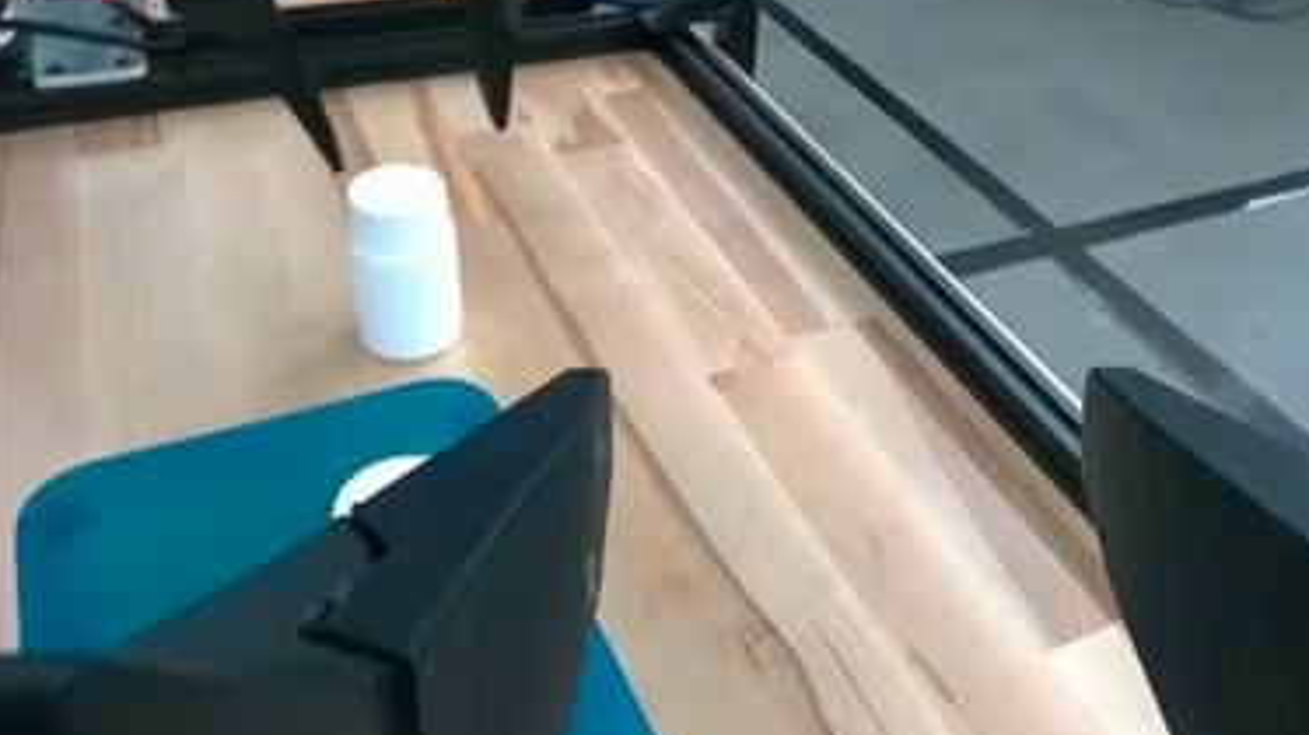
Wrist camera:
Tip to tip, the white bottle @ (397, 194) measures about 76 mm.
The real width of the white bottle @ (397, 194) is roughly 37 mm.
